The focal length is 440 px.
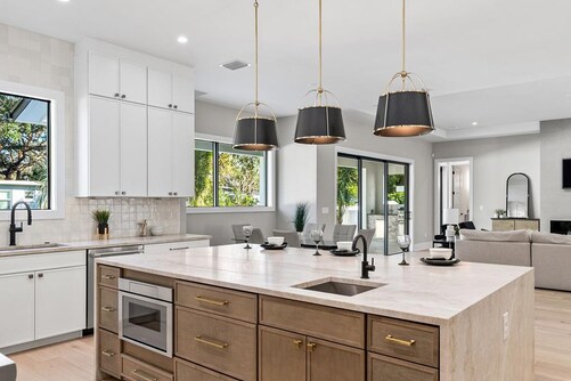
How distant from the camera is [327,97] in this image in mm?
6727

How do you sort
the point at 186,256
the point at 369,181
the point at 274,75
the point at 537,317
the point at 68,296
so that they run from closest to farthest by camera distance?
the point at 186,256
the point at 68,296
the point at 537,317
the point at 274,75
the point at 369,181

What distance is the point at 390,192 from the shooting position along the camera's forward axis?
394 inches

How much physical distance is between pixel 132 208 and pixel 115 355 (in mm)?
2459

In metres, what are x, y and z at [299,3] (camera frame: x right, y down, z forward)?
(0.11, -1.56, 3.74)

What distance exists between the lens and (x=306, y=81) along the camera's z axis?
5980 mm

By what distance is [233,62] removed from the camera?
17.1ft

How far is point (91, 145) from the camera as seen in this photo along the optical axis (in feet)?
14.7

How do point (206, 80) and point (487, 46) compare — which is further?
point (206, 80)

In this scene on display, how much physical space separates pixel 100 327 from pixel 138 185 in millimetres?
2056

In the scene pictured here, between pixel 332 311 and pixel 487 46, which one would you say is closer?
pixel 332 311

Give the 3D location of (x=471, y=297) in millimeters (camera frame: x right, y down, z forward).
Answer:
(792, 455, 1858)

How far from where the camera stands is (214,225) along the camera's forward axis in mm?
6899

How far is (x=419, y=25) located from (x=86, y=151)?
3.48m

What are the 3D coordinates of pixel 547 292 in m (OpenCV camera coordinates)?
(3.61, 1.41, 6.01)

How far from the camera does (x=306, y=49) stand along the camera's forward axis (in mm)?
4798

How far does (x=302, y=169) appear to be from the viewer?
7.74m

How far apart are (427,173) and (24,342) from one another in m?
9.74

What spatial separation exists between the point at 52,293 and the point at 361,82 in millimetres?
4466

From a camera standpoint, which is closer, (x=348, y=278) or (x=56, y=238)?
(x=348, y=278)

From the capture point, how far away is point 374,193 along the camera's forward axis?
9.44 metres

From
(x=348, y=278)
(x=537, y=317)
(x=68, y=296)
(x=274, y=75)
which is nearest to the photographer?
(x=348, y=278)

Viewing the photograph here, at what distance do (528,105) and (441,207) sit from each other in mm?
4116
